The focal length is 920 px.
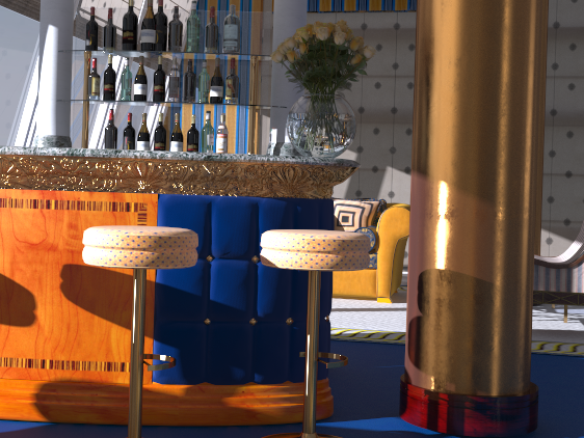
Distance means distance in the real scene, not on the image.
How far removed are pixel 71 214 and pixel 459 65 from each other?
1.61m

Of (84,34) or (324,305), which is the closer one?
(324,305)

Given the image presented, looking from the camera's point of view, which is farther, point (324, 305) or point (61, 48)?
point (61, 48)

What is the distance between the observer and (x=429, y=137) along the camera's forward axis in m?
3.66

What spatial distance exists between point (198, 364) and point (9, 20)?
27333mm

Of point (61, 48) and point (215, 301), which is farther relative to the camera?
point (61, 48)

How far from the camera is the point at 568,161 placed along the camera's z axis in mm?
9610

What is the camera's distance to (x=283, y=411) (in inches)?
145

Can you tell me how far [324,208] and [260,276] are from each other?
0.40m

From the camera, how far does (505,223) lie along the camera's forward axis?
358cm

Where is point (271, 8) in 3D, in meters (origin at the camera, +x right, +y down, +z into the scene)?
(-0.23, -2.32, 10.10)

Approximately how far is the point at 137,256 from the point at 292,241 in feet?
1.76

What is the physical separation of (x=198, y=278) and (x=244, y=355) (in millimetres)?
355

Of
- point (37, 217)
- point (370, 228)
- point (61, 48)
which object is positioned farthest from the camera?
point (370, 228)

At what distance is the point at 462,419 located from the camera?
3.57 meters

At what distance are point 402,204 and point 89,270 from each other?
5313mm

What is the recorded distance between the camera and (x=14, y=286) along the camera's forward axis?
3570mm

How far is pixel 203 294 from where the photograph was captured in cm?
359

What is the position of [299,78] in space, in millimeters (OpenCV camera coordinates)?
(31, -571, 3727)

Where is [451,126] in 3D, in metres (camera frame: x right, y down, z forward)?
(0.62, -0.36, 3.59)

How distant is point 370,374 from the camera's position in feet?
15.7

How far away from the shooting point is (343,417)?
3849 millimetres

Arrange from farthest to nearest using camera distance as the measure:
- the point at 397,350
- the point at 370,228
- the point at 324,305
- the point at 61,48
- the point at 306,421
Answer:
the point at 370,228
the point at 397,350
the point at 61,48
the point at 324,305
the point at 306,421
